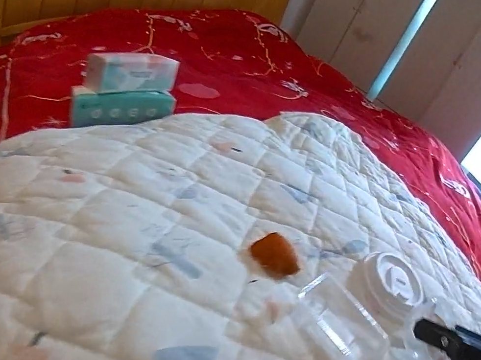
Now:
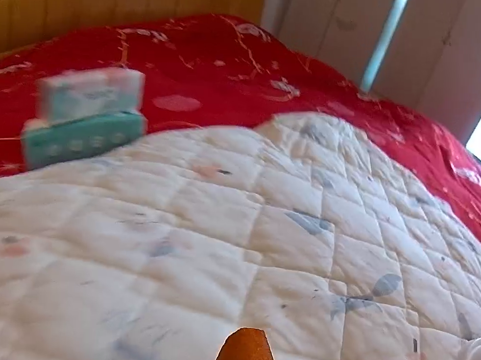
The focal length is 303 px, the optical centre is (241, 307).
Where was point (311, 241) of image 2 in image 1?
[299, 207]
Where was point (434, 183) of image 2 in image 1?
[418, 187]
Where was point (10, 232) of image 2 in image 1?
[66, 167]
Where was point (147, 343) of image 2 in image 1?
[175, 247]
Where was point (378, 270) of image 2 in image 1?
[349, 236]
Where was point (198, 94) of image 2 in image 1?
[217, 85]
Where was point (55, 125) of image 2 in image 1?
[101, 93]
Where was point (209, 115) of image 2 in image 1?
[226, 104]
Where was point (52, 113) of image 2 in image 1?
[102, 83]
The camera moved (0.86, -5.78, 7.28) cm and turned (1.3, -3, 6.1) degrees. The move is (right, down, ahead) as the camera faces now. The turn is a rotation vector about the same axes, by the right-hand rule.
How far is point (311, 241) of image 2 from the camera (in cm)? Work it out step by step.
Match in image 1: (299, 207)
Lens distortion: too large to triangulate
Depth ≈ 26.9 cm
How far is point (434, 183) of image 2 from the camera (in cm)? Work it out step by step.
Match in image 1: (418, 187)
Lens distortion: too large to triangulate
Depth ≈ 54.8 cm
